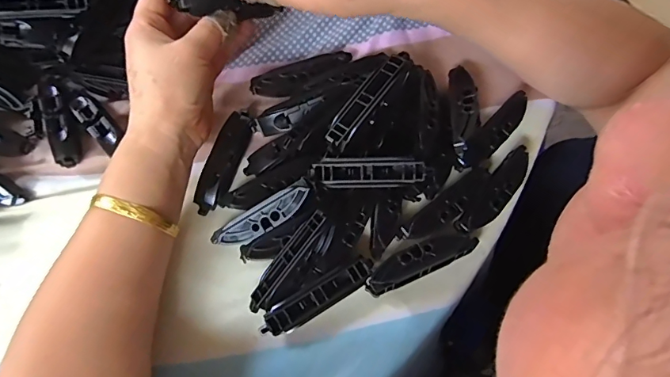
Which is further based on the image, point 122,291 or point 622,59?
point 622,59

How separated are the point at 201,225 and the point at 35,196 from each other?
0.127 m

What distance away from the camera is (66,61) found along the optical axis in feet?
1.095

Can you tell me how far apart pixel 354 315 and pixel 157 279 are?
0.415 feet

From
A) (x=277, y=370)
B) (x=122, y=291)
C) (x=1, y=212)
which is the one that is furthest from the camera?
(x=1, y=212)

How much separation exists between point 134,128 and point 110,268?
0.082m

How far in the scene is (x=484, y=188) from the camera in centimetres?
31.1

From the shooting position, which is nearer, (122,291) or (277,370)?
(122,291)

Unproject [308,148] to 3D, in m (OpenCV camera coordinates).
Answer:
(-0.019, -0.028, 0.313)

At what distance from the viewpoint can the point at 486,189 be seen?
0.310 meters

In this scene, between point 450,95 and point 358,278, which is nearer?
point 358,278

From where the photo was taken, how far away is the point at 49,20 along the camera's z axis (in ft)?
1.085

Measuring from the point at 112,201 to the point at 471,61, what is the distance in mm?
281

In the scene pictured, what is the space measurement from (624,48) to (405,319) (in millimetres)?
235

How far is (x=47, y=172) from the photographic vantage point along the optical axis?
330 mm

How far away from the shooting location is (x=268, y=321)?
0.279 metres

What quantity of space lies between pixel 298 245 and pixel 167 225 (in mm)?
83

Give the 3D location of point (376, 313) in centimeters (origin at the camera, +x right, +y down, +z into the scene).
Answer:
(2.8, 8.3, 29.4)

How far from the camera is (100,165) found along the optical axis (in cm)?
33.2

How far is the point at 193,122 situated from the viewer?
284 millimetres

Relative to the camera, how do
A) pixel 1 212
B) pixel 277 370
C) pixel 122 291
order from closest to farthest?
pixel 122 291 < pixel 277 370 < pixel 1 212

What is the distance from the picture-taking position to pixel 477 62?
35.6cm

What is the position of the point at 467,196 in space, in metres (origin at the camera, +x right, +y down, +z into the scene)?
(0.092, 0.005, 0.309)
